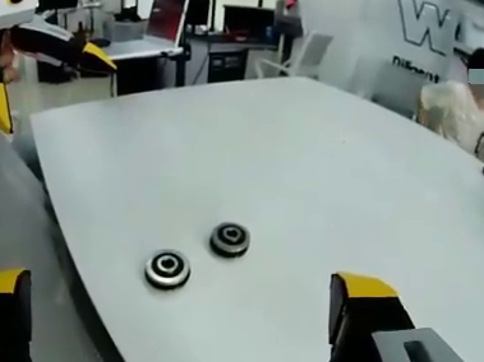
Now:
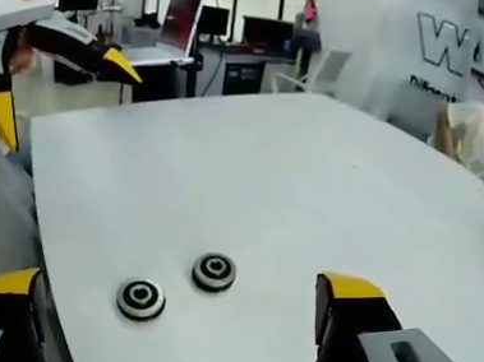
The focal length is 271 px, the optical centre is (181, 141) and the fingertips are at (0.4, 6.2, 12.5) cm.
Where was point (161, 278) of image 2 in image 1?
[183, 248]
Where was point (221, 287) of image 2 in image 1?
[238, 252]
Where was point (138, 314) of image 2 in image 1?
[166, 282]
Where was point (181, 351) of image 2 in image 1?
[210, 313]
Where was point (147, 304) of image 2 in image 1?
[173, 273]
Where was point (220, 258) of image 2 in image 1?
[235, 226]
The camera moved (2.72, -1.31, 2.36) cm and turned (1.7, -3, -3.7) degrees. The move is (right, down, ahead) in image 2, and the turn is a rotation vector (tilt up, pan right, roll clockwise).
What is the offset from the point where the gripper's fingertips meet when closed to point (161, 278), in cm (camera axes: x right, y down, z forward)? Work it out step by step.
Match in image 1: (183, 248)
Lens distortion: significant, but it mostly cancels in the depth
Corrected for the turn = (183, 248) rotated by (-1.7, 3, 3.7) degrees = (190, 258)
Disparity in x = 190 - 161 = 29 px
Pixels from centre = 190 - 181 = 9 px
Depth = (focal length * move right - pixels from centre * move ahead) / disparity = (271 * 2.72 - 9 * 2.36) / 29 = (737.12 - 21.24) / 29 = 715.88 / 29 = 24.7 cm
Right of the camera ~ -2.0 cm
Down from the camera ~ 13.8 cm
Offset = (right, down, depth) - fingertips = (-2.0, 13.8, 24.7) - (0.4, 6.2, 12.5) = (-2.4, 7.6, 12.2) cm
If I closed now, would that point be between the fingertips? no
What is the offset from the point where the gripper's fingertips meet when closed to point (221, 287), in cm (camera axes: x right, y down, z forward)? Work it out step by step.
Match in image 1: (238, 252)
Lens distortion: significant, but it mostly cancels in the depth
Corrected for the turn = (238, 252) rotated by (-1.7, 3, 3.7) degrees = (246, 267)
Disparity in x = 246 - 221 = 25 px
Pixels from centre = 246 - 181 = 65 px
Depth = (focal length * move right - pixels from centre * move ahead) / disparity = (271 * 2.72 - 65 * 2.36) / 25 = (737.12 - 153.4) / 25 = 583.72 / 25 = 23.3 cm
Right of the camera ~ 3.9 cm
Down from the camera ~ 14.1 cm
Offset = (right, down, depth) - fingertips = (3.9, 14.1, 23.3) - (0.4, 6.2, 12.5) = (3.5, 7.9, 10.8) cm
If I closed now, would that point be between the fingertips? no
